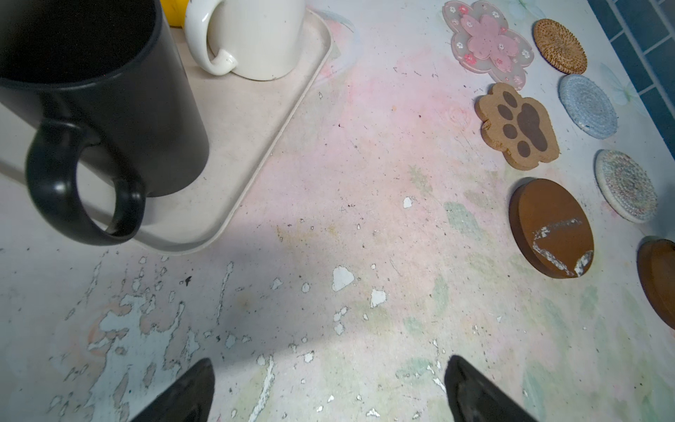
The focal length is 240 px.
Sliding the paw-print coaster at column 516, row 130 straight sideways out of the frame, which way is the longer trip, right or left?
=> Left
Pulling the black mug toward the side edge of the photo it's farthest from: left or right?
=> Right
